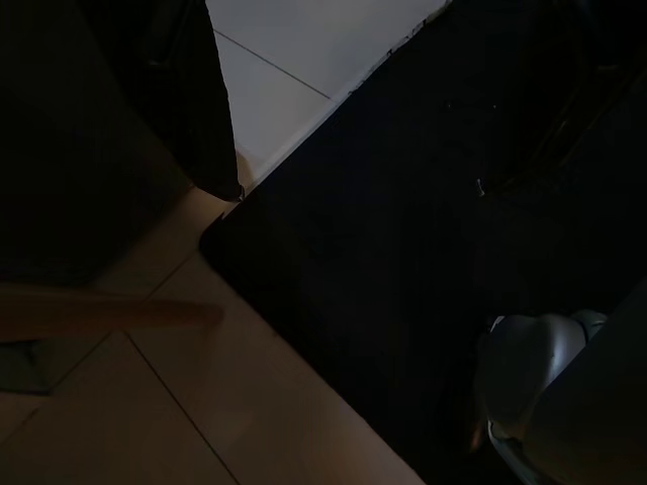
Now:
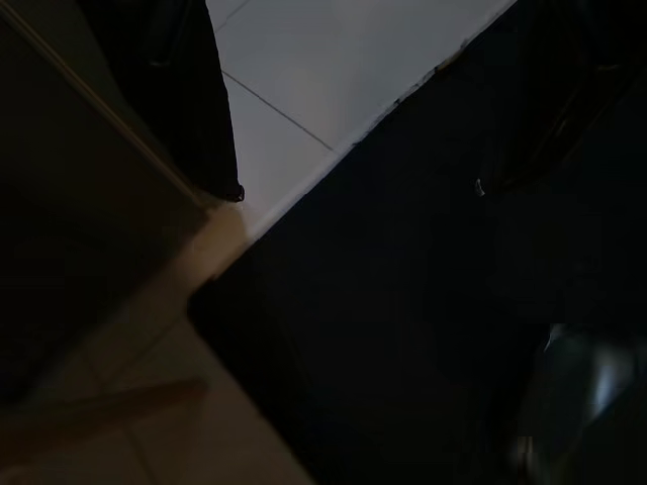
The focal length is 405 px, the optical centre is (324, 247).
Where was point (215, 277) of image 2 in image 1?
[224, 215]
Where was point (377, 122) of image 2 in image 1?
[372, 71]
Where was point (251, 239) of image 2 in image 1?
[255, 182]
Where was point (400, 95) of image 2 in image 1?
[392, 46]
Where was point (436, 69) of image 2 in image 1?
[424, 22]
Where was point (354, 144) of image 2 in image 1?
[350, 93]
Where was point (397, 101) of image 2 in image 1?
[390, 51]
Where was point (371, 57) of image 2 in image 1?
[362, 13]
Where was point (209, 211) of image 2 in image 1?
hidden
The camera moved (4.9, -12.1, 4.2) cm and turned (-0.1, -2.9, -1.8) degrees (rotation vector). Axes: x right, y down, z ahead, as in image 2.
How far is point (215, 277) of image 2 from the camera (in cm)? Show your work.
In image 1: (224, 215)
Lens distortion: small
Without the rotation = (224, 215) rotated by (0.1, 2.9, 1.8) degrees = (247, 212)
Disparity in y = 212 - 277 = -65 px
Pixels from centre = 212 - 247 = -35 px
Depth = (focal length * move down - pixels from centre * move ahead) / disparity = (405 * (-12.1) - (-35) * 4.2) / (-65) = (-4900.5 - (-147)) / (-65) = -4753.5 / (-65) = 73.1 cm
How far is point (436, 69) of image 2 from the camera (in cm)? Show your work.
In image 1: (424, 22)
Lens distortion: small
Without the rotation = (424, 22) rotated by (0.1, 2.9, 1.8) degrees = (453, 21)
Disparity in y = 21 - 69 = -48 px
Pixels from centre = 21 - 247 = -226 px
Depth = (focal length * move down - pixels from centre * move ahead) / disparity = (405 * (-12.1) - (-226) * 4.2) / (-48) = (-4900.5 - (-949.2)) / (-48) = -3951.3 / (-48) = 82.3 cm
